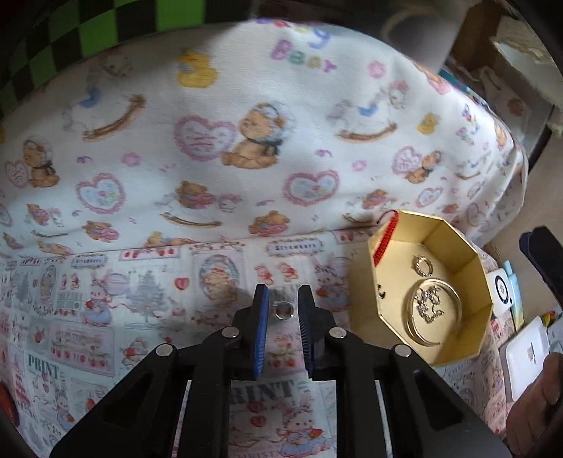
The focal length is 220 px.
How far does the printed cloth at (x=141, y=299) lie from the point of view of this shot? In mm, please. Number only.
122
Work out how far the printed cloth at (x=141, y=299) is from the spot at (x=238, y=327). In mm, please. Number only.
87
I need the actual distance from the spot at (x=134, y=251) to the spot at (x=438, y=118), not the on-screen one. In mm, please. Number only.
232
